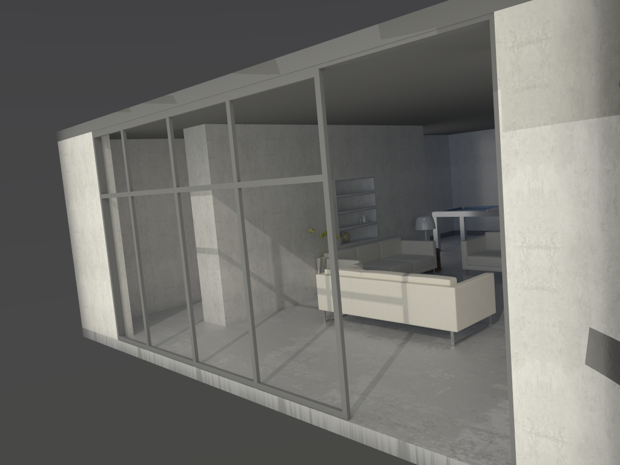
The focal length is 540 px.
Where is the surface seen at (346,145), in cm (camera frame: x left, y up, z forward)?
(-55, 133, 822)

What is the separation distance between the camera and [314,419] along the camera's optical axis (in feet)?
13.5

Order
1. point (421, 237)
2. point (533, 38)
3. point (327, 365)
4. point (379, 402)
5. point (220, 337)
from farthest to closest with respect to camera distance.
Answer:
point (421, 237)
point (220, 337)
point (327, 365)
point (379, 402)
point (533, 38)

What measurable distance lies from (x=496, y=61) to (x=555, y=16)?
328mm

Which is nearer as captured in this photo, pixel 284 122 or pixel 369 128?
pixel 284 122

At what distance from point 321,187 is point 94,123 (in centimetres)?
320

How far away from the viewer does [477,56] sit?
3.79 m

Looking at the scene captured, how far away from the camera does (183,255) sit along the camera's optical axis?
516cm

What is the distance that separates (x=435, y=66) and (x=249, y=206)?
349 centimetres

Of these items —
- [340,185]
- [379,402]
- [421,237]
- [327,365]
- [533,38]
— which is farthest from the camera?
[421,237]

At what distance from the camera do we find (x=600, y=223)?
2474 mm

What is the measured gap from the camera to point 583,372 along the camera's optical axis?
2618 mm

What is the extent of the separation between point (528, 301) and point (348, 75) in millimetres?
2216

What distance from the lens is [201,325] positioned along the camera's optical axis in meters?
6.85

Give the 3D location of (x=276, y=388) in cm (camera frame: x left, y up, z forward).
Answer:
(28, -129, 443)

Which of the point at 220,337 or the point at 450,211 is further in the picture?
the point at 450,211

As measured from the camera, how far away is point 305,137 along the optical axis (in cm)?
762

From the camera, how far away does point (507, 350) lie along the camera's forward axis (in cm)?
290

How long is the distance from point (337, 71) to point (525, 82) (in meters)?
1.59

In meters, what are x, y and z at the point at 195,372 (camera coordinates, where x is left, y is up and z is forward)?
(1.13, -1.37, 5.29)

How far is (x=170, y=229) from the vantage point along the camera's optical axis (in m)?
7.97

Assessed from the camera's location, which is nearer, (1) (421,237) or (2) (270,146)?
(2) (270,146)

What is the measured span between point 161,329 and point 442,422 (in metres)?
4.21
